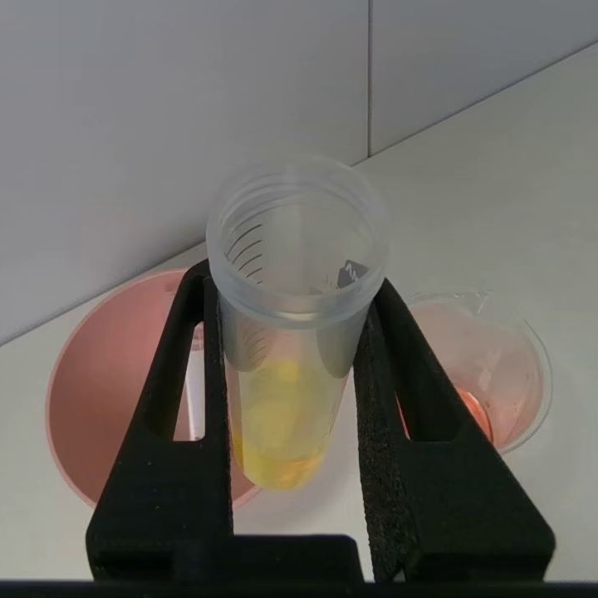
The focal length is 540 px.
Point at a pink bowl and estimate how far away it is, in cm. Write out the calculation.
Position in the image: (110, 347)
Opposite edges: (63, 475), (133, 282)
Span in pixels = sqrt((133 - 63)**2 + (475 - 282)**2) = 205 px
Actual span ~ 11.9 cm
Depth = focal length * actual span / span in pixels = 540 * 11.9 / 205 = 31.3 cm
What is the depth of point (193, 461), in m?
0.076
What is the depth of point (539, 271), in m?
0.366
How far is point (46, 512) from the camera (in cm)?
35.7
